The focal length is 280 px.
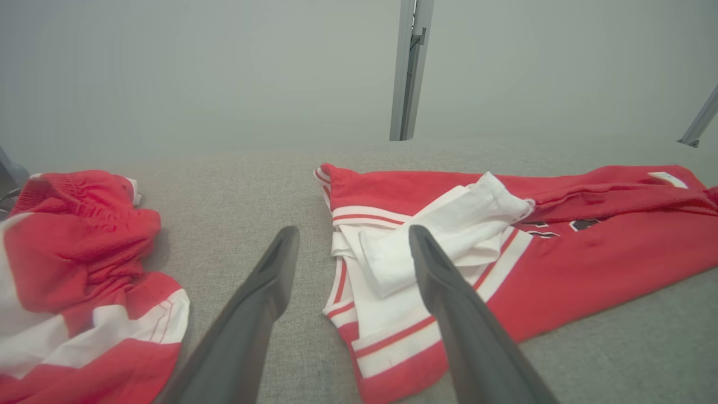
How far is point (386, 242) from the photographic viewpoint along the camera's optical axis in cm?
17.4

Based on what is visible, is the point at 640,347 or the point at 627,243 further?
the point at 627,243

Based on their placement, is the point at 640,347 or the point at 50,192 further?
the point at 50,192

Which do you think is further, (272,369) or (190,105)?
(190,105)

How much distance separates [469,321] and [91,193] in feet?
1.026

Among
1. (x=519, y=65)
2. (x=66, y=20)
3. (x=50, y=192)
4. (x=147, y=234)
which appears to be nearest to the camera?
(x=147, y=234)

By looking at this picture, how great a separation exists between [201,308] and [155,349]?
0.035 meters

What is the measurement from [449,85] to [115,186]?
0.705 m

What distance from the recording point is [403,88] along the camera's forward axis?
2.236 ft

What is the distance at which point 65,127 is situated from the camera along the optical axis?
61.5cm

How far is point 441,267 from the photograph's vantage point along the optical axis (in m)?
0.081

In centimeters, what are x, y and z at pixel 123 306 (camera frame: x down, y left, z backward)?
(5.2, 13.3, -15.2)

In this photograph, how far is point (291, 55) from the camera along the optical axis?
0.601 meters

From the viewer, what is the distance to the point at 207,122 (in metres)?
0.658

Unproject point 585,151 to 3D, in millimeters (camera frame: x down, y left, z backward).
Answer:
(-90, -326, -386)

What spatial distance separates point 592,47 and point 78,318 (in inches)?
40.76

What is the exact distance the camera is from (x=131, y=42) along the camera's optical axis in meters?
0.542

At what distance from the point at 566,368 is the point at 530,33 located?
0.769 m

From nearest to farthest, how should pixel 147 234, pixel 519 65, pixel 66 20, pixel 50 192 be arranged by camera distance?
pixel 147 234 < pixel 50 192 < pixel 66 20 < pixel 519 65

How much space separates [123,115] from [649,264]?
91.1 cm

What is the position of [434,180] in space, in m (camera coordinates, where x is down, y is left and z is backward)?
(-0.030, -0.066, -0.241)

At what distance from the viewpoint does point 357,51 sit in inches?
24.19

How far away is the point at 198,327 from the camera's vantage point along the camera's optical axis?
166mm
